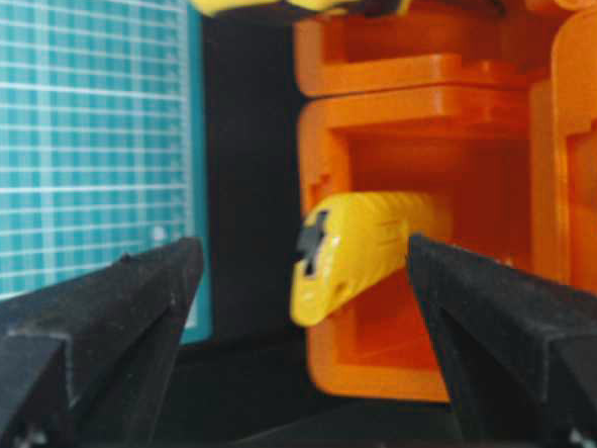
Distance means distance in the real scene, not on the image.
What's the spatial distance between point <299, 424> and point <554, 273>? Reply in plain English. Point <299, 424> and point <554, 273> sit about 24.8 cm from each other.
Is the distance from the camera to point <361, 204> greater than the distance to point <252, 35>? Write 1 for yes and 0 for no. 0
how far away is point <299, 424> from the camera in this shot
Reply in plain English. The estimated depth of point <299, 424> from the camera is 38.6 cm.
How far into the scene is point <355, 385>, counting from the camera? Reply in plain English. The z-distance from the camera to point <355, 385> is 23.5 cm.
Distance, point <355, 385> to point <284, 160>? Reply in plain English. Point <355, 385> and point <284, 160> are 20.0 cm apart.
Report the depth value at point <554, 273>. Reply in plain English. Point <554, 273> is at a depth of 17.1 cm.
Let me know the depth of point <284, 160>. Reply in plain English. The range from the camera to point <284, 160> is 40.7 cm.
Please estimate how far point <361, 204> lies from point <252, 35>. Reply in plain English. The distance from point <361, 204> to point <252, 35> is 20.4 cm.
